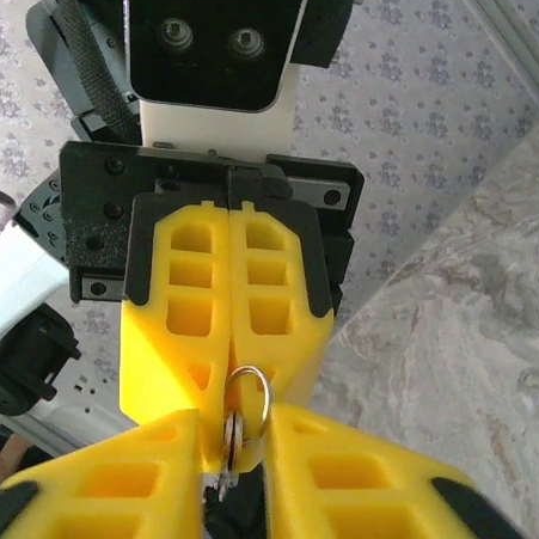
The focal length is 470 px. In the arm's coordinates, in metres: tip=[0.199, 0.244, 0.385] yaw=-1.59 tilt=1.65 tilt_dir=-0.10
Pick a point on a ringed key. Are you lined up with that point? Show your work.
Ringed key: at (231, 442)
Going straight down, the gripper lands at: (235, 428)
Error right in the image ≈ -0.002 m
Error up in the image ≈ -0.002 m
Image right, in the arm's axes = (cos(yaw), sin(yaw)) = (cos(-1.59), sin(-1.59)) = (-0.019, -1.000)
Image up, in the arm's axes = (-sin(yaw), cos(yaw)) = (1.000, -0.019)
Move = error right × image right + error up × image up = -0.002 × (-0.019, -1.000) + (-0.002) × (1.000, -0.019) = (-0.002, 0.002) m
Goal = tip + move = (0.199, 0.244) + (-0.002, 0.002) = (0.197, 0.246) m
Distance to move = √((-0.002)² + 0.002²) = 0.003 m
Lined up (within 0.02 m)? 0.003 < 0.02, so yes
